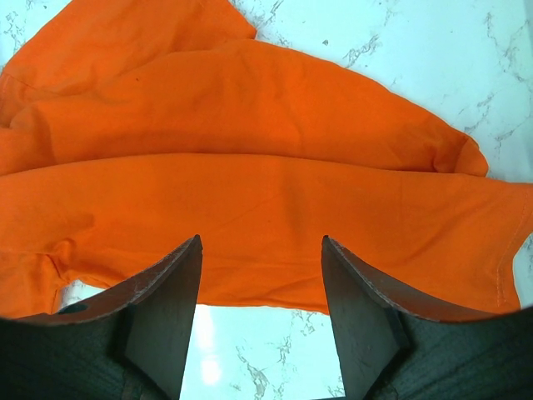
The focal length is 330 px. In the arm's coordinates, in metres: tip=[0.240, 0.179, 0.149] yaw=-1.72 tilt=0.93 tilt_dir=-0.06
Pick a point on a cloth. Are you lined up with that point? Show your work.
Cloth: at (158, 127)
Spot straight below the gripper: (278, 234)
Offset right in the picture ≈ -0.104 m
Offset up in the picture ≈ 0.094 m
Picture right, in the arm's axes = (cos(yaw), sin(yaw)) = (cos(-1.72), sin(-1.72)) = (-0.149, -0.989)
Picture up, in the arm's axes = (-sin(yaw), cos(yaw)) = (0.989, -0.149)
Move = offset right · picture right + offset up · picture up = -0.104 · (-0.149, -0.989) + 0.094 · (0.989, -0.149) = (0.108, 0.089) m
Goal = tip + move = (0.240, 0.179) + (0.108, 0.089) = (0.348, 0.268) m
Length of the move = √(0.108² + 0.089²) = 0.140 m
Lined up (within 0.02 m)? 0.140 ≥ 0.02, so no
